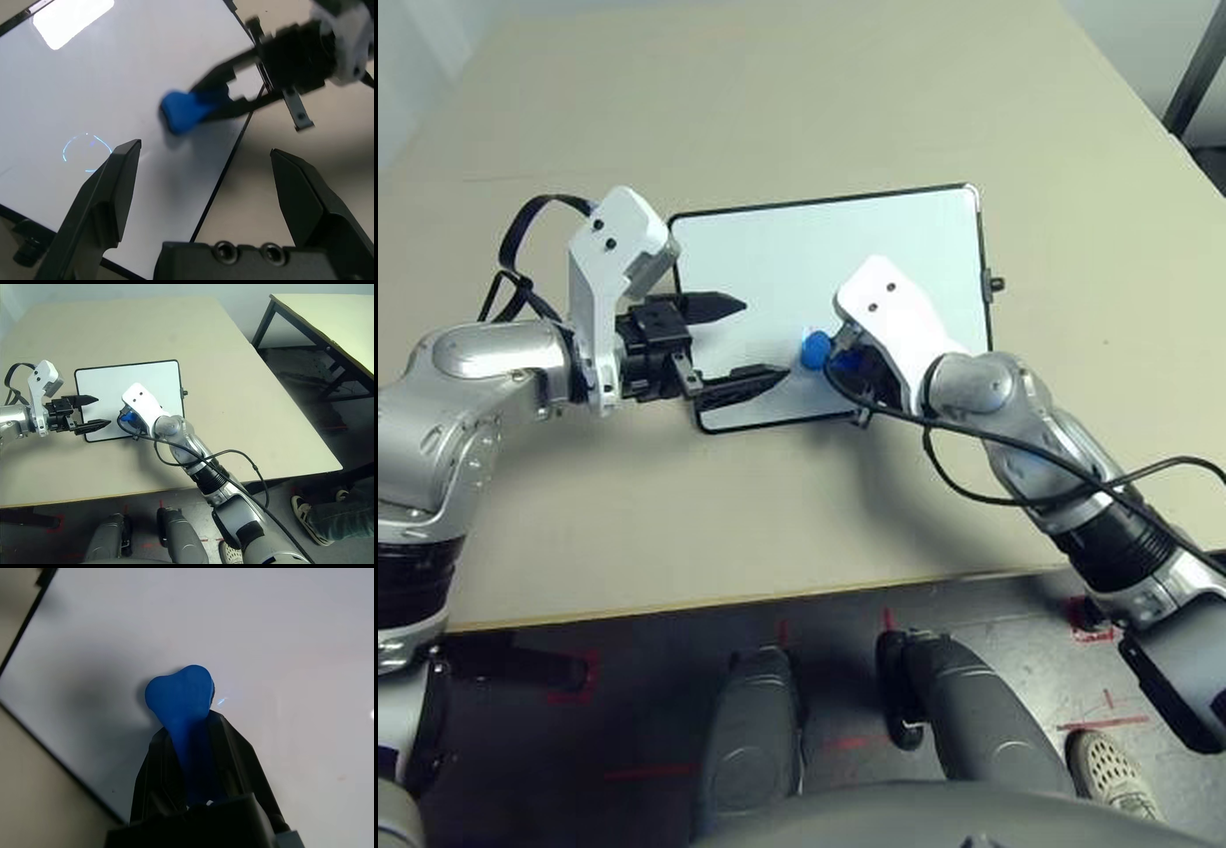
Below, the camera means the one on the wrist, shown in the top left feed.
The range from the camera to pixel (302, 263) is 0.058 metres.
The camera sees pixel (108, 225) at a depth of 0.082 metres.
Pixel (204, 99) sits 0.231 metres from the camera.
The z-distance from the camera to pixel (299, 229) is 0.093 metres.
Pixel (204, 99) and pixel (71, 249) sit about 0.190 metres from each other.
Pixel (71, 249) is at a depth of 0.061 metres.
